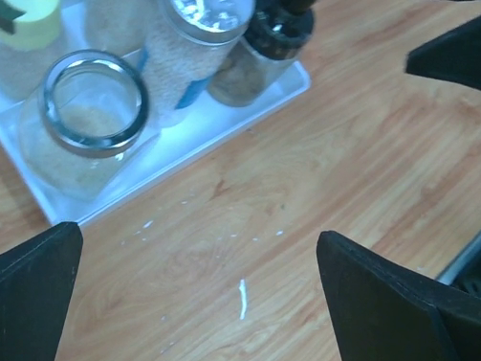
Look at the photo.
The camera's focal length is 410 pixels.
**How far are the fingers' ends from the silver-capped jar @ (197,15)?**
Roughly 14.7 centimeters.

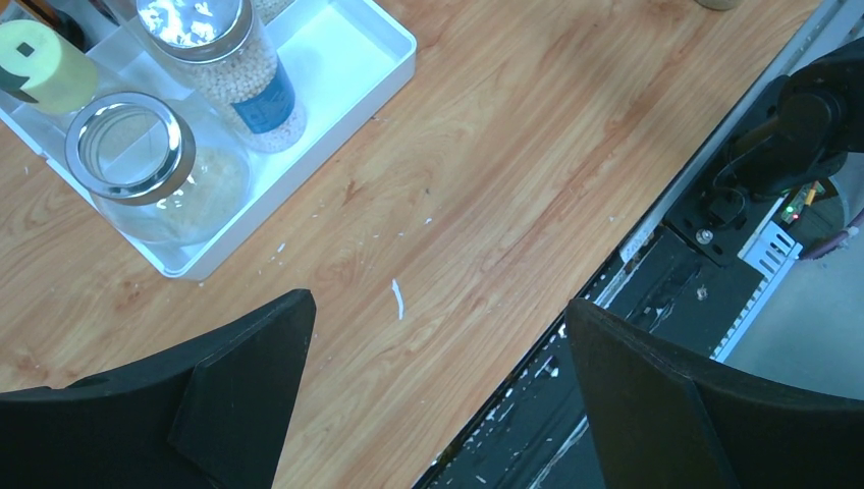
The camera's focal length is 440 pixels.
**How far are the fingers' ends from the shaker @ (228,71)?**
Roughly 20.9 centimeters.

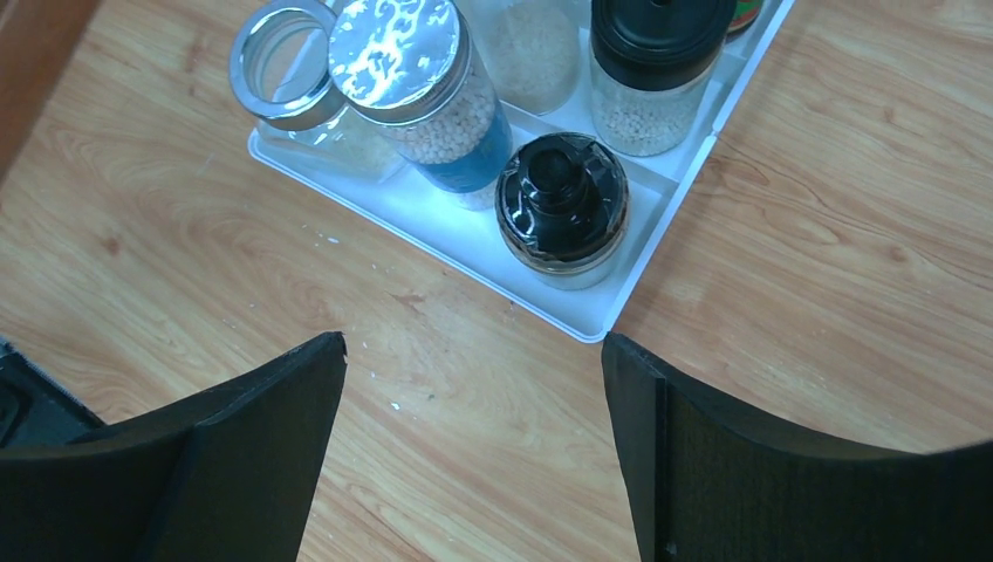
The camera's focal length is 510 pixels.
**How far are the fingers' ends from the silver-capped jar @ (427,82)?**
Roughly 10.4 centimeters.

